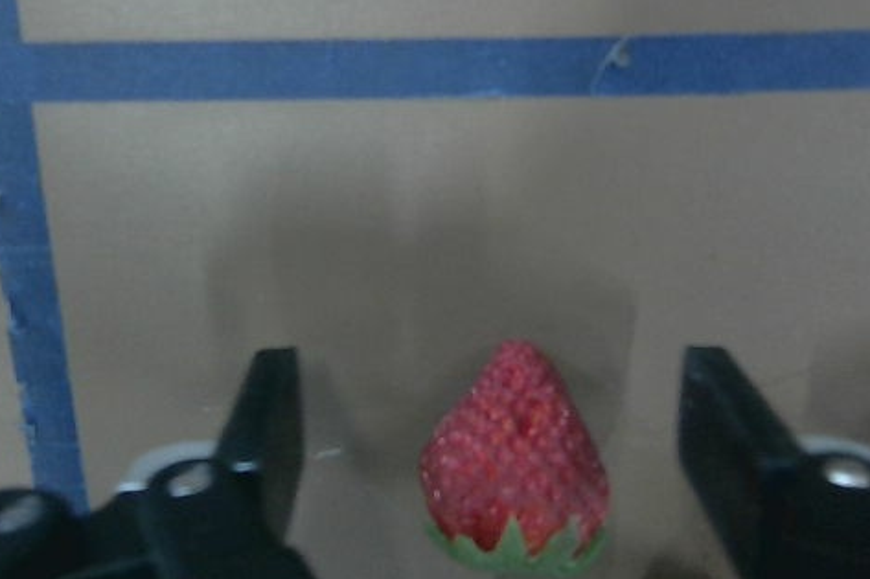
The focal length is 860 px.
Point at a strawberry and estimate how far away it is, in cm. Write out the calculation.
Location: (514, 476)
Opposite edges: (514, 340), (514, 570)
Apparent size = 570 - 340 = 230 px
Actual size: about 3.7 cm
Distance = focal length * actual size / apparent size = 860 * 3.7 / 230 = 13.8 cm
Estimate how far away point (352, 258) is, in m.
0.149
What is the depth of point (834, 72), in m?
0.140
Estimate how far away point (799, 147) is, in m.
0.144
